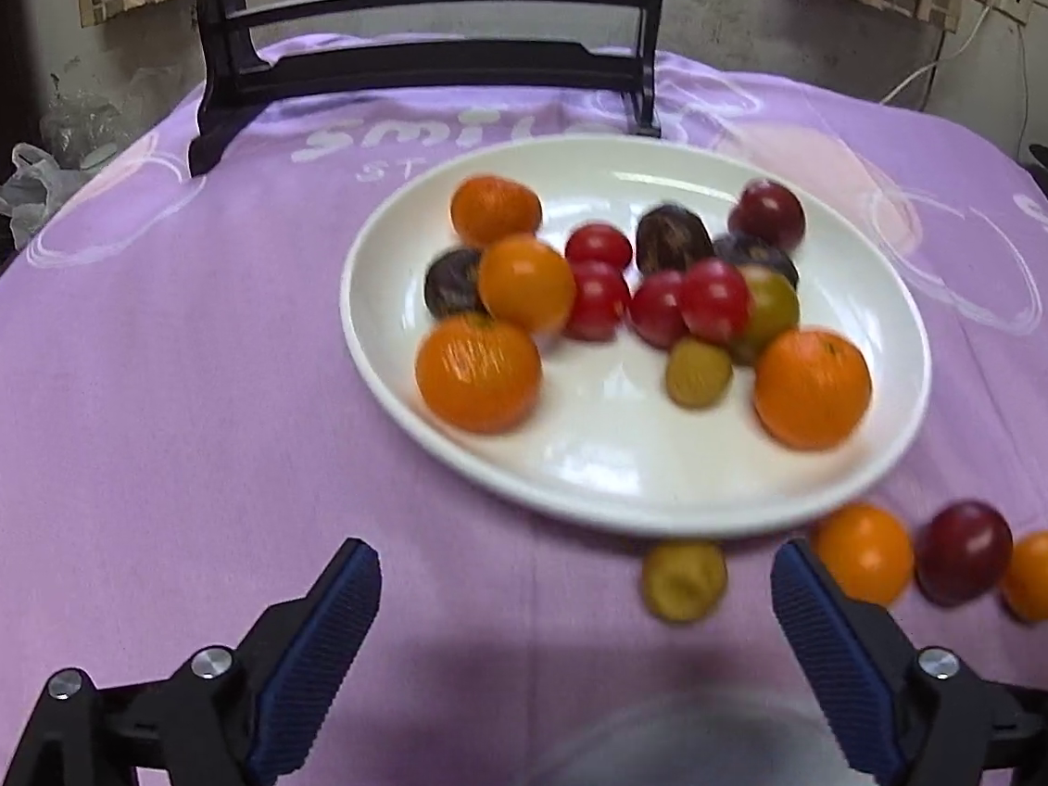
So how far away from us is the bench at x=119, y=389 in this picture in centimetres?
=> 20.5
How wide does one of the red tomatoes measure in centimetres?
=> 2.6
